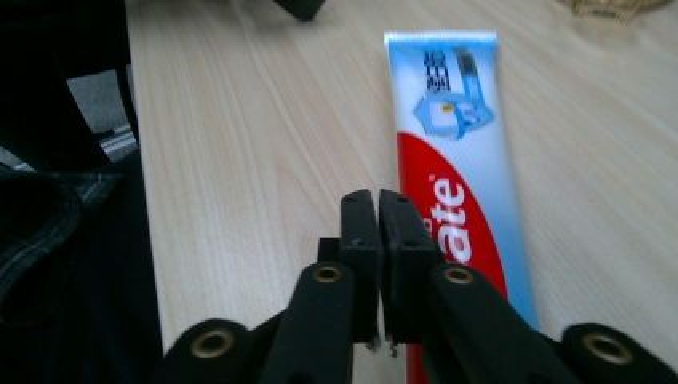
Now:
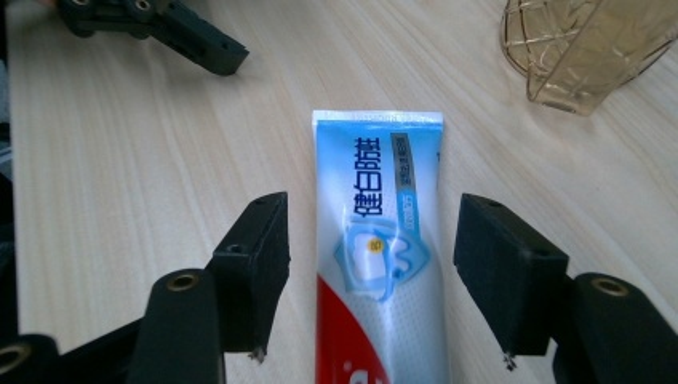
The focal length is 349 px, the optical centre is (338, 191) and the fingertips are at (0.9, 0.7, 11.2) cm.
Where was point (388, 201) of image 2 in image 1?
[455, 82]
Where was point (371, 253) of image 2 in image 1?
[444, 112]
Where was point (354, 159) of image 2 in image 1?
[423, 60]
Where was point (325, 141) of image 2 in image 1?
[397, 52]
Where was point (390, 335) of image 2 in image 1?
[466, 159]
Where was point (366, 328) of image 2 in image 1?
[446, 155]
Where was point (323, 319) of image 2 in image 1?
[407, 154]
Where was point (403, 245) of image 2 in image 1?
[471, 107]
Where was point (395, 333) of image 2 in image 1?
[470, 158]
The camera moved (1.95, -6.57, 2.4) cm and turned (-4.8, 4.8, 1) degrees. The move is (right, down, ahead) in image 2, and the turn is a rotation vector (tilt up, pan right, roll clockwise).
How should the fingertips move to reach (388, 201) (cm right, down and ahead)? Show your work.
In image 1: (455, 82)
Lens distortion: small
Corrected for the turn = (455, 82) rotated by (4.8, -4.8, -1) degrees = (424, 50)
Shift in y = 50 - 201 = -151 px
Pixels from centre = 50 - 191 = -141 px
Depth = (focal length * move down - pixels from centre * move ahead) / shift = (349 * (-6.57) - (-141) * 2.4) / (-151) = (-2292.93 - (-338.4)) / (-151) = -1954.53 / (-151) = 12.9 cm
Right of the camera = (x - centre x) * depth / focal length = (388 - 338) * 12.9 / 349 = 1.8 cm
Down from the camera = (y - centre y) * depth / focal length = (201 - 191) * 12.9 / 349 = 0.4 cm
From the fingertips = (right, down, depth) - fingertips = (1.8, 0.4, 12.9) - (0.9, 0.7, 11.2) = (0.9, -0.3, 1.7) cm
If I closed now, would that point be between the fingertips? no
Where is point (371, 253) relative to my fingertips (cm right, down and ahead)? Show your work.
In image 1: (444, 112)
Lens distortion: small
Corrected for the turn = (444, 112) rotated by (4.8, -4.8, -1) degrees = (413, 81)
Shift in y = 81 - 253 = -172 px
Pixels from centre = 81 - 191 = -110 px
Depth = (focal length * move down - pixels from centre * move ahead) / shift = (349 * (-6.57) - (-110) * 2.4) / (-172) = (-2292.93 - (-264)) / (-172) = -2028.93 / (-172) = 11.8 cm
Right of the camera = (x - centre x) * depth / focal length = (371 - 338) * 11.8 / 349 = 1.1 cm
Down from the camera = (y - centre y) * depth / focal length = (253 - 191) * 11.8 / 349 = 2.1 cm
From the fingertips = (right, down, depth) - fingertips = (1.1, 2.1, 11.8) - (0.9, 0.7, 11.2) = (0.2, 1.4, 0.6) cm
If I closed now, would that point be between the fingertips? maybe
